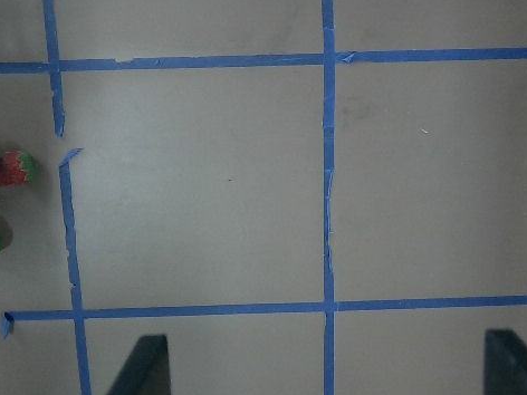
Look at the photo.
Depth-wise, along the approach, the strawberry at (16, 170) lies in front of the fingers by 11.4 in.
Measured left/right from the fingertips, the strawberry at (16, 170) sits 9.7 in to the left.
